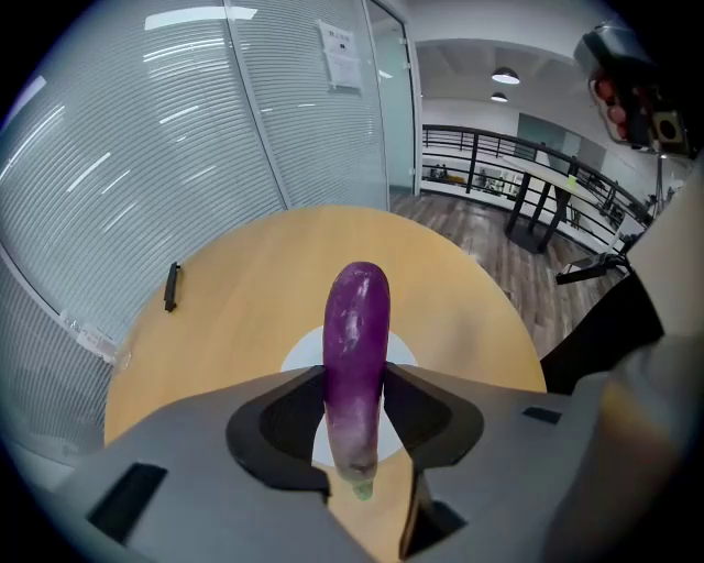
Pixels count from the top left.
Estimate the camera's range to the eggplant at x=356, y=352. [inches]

Roughly 4 in

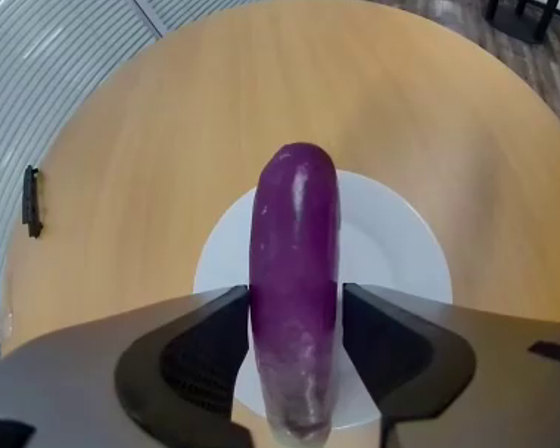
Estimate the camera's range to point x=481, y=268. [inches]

Roughly 4 in

